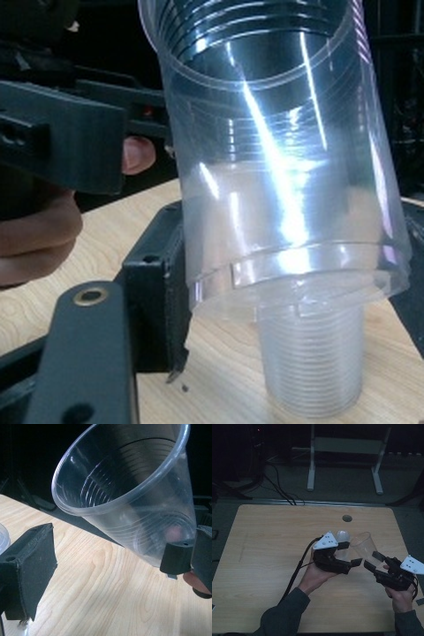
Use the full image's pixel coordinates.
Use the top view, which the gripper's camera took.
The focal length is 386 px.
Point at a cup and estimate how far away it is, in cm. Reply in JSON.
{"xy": [286, 166], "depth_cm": 7.2}
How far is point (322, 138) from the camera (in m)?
0.073
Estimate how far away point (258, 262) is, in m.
0.068
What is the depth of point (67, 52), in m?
1.005
